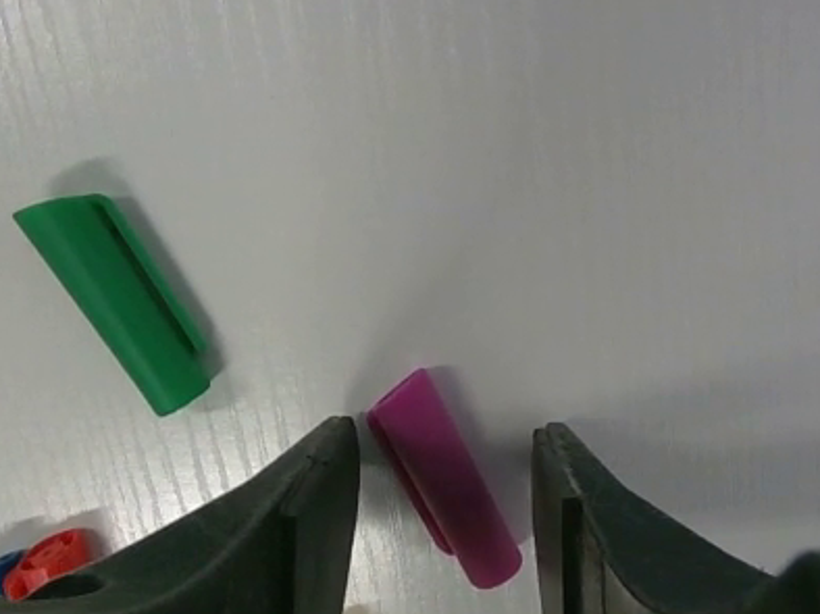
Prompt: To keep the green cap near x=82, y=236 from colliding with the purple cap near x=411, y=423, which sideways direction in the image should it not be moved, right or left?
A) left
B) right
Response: B

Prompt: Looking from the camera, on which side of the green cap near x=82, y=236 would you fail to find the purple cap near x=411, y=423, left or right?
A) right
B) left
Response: B

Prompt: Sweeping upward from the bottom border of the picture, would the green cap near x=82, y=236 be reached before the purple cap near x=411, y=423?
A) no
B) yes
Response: A

